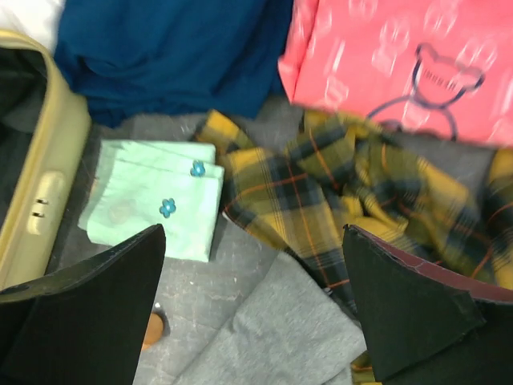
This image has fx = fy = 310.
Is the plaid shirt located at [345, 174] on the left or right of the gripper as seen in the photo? Right.
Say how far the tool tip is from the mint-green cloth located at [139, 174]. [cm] Distance is 34.0cm.
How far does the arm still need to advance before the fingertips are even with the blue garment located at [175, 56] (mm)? 299mm more.
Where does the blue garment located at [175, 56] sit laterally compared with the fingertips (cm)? Close to 9.9cm left.
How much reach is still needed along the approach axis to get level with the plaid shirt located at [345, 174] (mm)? 178mm forward.
